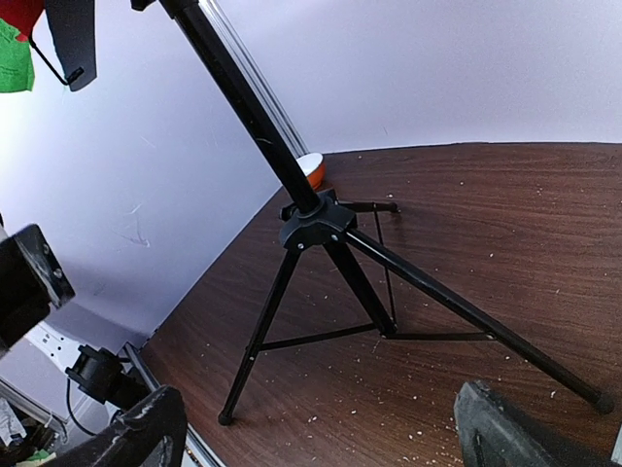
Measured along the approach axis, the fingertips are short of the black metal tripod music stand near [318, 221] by 176 mm.
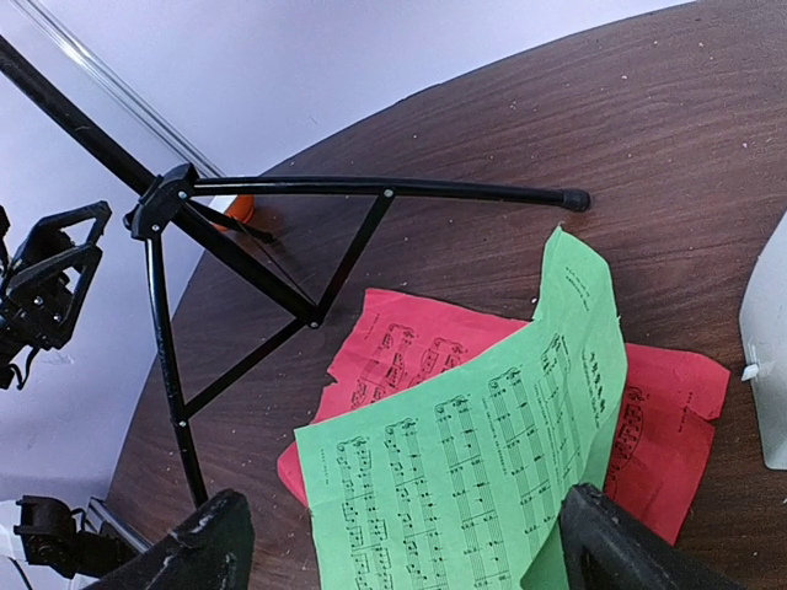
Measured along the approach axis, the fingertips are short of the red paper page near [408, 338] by 232 mm.
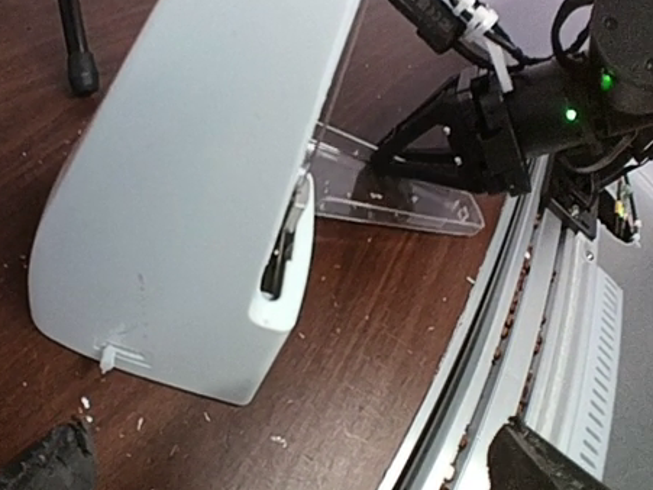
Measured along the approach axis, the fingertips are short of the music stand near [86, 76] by 209 mm.
